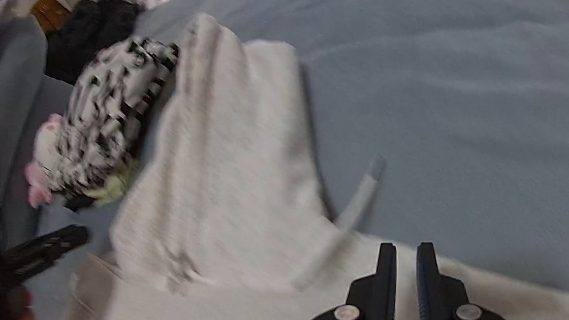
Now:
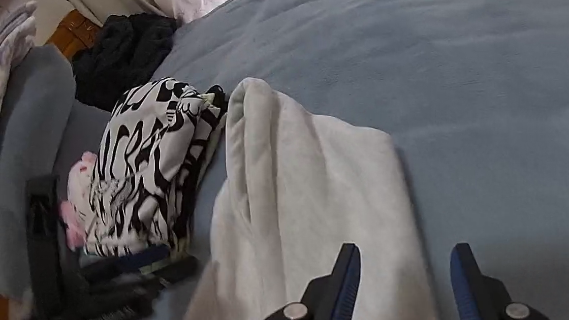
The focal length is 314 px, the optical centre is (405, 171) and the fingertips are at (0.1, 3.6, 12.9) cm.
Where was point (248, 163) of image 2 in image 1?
[193, 68]
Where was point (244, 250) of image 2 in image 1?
[182, 141]
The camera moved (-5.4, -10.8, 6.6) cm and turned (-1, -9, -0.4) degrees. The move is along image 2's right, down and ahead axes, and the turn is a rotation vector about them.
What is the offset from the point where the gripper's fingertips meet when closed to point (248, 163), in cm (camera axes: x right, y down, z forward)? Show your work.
Match in image 1: (193, 68)
Lens distortion: too large to triangulate
Depth by eye: about 22.0 cm
Right of the camera: about -12.1 cm
Down from the camera: about -0.6 cm
Offset = (right, down, depth) - fingertips = (-12.1, -0.6, 22.0) - (0.1, 3.6, 12.9) = (-12.2, -4.2, 9.1) cm
Between the fingers? no
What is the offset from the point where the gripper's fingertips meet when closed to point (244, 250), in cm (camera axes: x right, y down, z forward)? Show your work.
Match in image 1: (182, 141)
Lens distortion: too large to triangulate
Depth by eye: about 24.2 cm
Right of the camera: about -14.0 cm
Down from the camera: about 6.8 cm
Offset = (right, down, depth) - fingertips = (-14.0, 6.8, 24.2) - (0.1, 3.6, 12.9) = (-14.1, 3.2, 11.3) cm
Between the fingers? no
